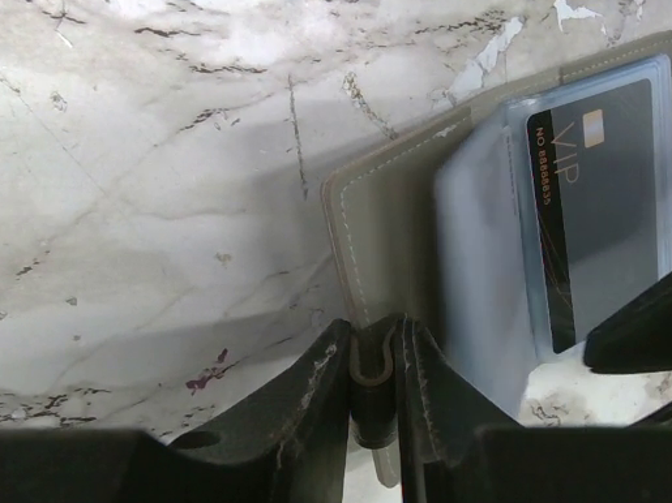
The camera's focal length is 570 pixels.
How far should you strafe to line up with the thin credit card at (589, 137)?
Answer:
0.067 meters to the right
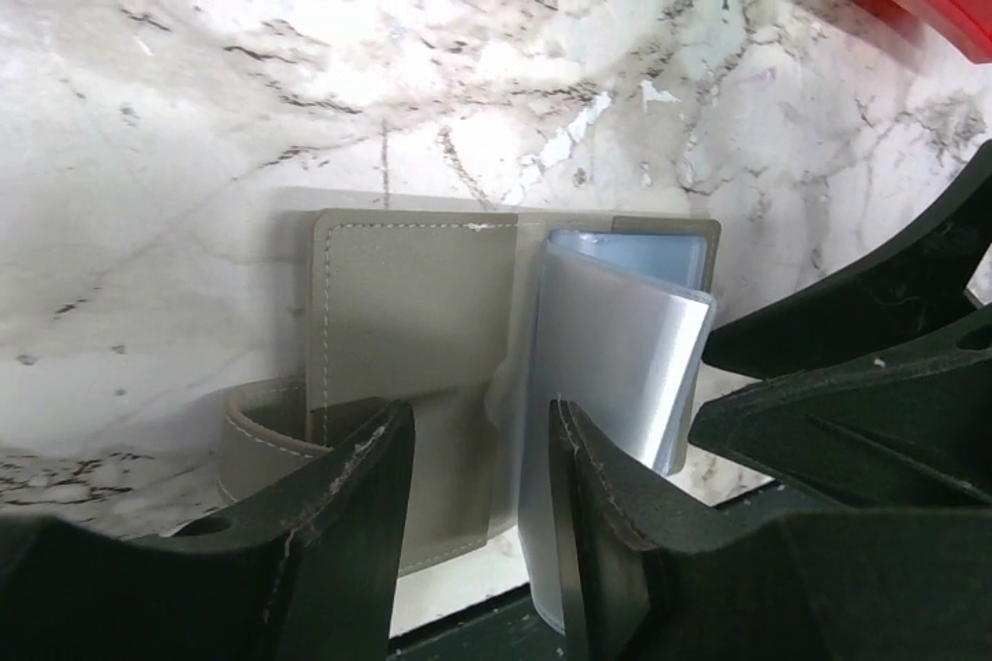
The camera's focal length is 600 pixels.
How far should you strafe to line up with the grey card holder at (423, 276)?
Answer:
0.015 meters to the left
